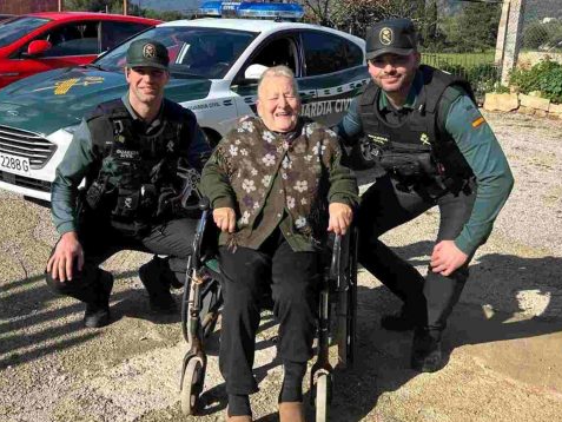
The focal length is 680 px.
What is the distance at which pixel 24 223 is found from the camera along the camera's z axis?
5142 millimetres

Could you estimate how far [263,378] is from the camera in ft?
10.7

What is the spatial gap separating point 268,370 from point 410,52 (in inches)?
64.5

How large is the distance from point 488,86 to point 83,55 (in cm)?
861

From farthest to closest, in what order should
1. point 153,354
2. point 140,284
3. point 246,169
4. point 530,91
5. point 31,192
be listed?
point 530,91, point 31,192, point 140,284, point 153,354, point 246,169

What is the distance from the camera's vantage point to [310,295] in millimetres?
2779

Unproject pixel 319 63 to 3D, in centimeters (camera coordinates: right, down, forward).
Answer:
(38, -146, 673)

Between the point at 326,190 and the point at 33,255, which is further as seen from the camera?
the point at 33,255

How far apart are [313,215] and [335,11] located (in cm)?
1432

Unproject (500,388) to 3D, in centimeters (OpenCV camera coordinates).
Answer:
(103, 83, 324)

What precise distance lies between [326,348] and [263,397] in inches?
18.8

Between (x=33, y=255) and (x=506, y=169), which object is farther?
(x=33, y=255)

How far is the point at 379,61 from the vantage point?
10.1ft

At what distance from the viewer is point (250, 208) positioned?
2866mm

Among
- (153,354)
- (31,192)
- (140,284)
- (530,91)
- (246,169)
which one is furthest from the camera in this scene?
(530,91)

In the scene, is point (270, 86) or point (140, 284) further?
point (140, 284)

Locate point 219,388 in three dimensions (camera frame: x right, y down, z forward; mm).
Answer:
(-283, 820, 3135)

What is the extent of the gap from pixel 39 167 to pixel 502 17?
11.4 meters

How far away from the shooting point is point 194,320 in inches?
112

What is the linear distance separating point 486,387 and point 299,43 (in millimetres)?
4179

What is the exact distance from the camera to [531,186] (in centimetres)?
719

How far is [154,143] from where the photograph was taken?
11.1ft

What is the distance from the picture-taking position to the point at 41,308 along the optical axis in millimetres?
3812
